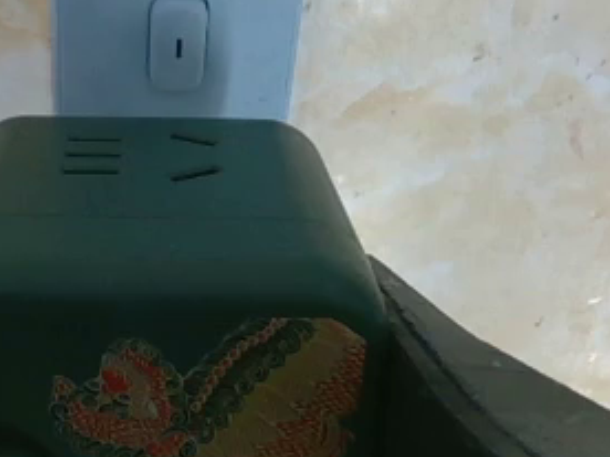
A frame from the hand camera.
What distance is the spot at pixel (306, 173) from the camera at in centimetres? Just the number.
13.1
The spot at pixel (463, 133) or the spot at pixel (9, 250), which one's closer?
spot at pixel (9, 250)
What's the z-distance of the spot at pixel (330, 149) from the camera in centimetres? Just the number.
22.2
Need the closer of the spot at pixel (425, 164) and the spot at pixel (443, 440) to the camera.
spot at pixel (443, 440)
